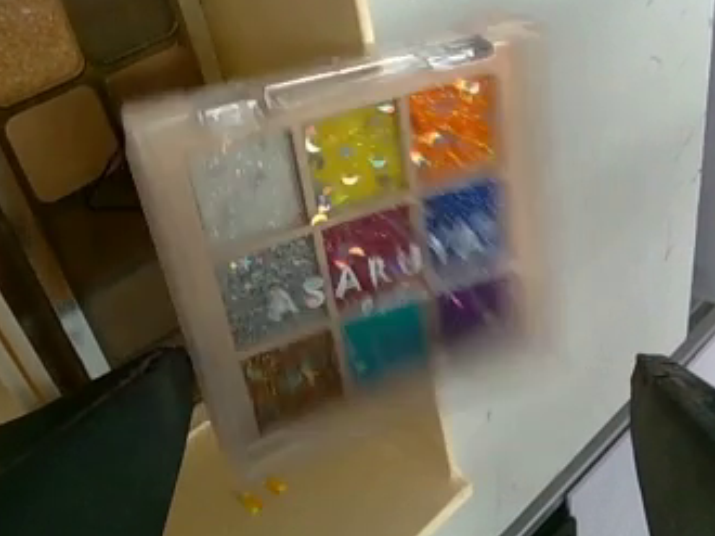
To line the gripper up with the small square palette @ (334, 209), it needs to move 0.013 m to the left.
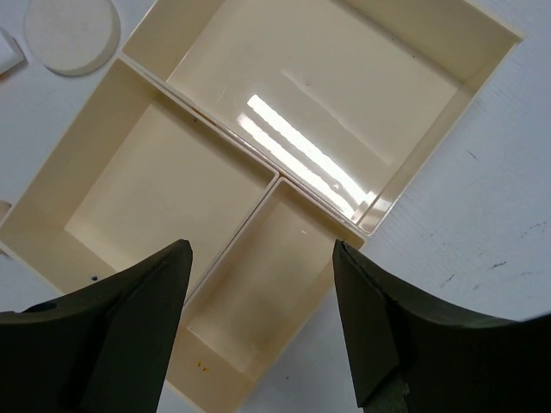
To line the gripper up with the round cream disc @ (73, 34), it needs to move 0.186 m to the left.
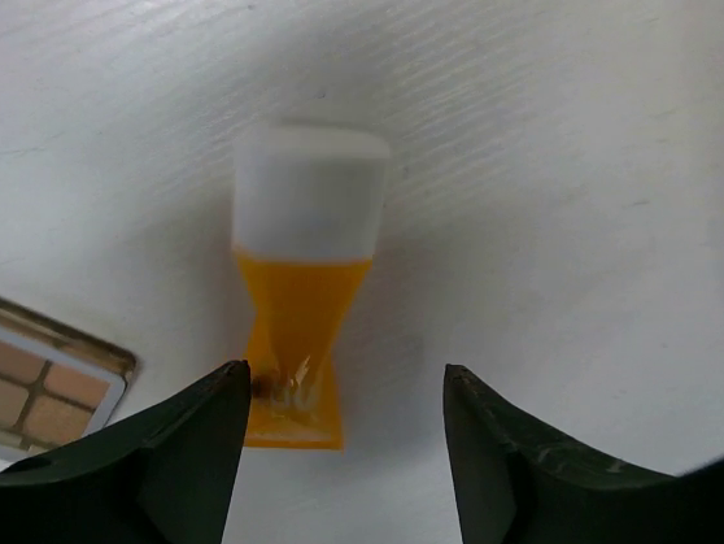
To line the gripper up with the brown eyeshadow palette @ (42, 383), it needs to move 0.095 m to the left.
